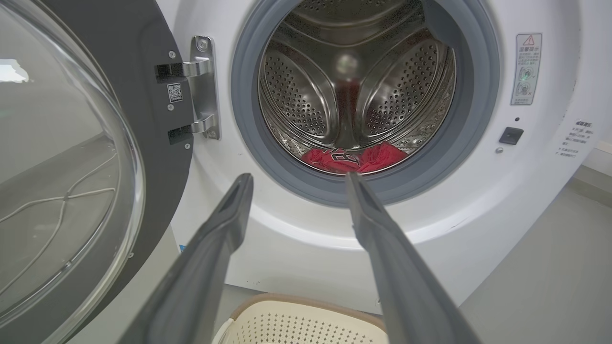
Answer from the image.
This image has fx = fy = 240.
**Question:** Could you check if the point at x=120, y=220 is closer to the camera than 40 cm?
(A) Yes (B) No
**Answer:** A

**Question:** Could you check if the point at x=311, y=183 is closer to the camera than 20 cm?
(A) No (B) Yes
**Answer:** A

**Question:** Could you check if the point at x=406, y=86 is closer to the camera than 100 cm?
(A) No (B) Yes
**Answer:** B

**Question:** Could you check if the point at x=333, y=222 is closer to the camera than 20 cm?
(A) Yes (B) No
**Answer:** B

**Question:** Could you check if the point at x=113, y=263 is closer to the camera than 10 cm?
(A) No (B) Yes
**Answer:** A

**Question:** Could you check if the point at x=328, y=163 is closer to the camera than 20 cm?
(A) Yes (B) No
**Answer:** B

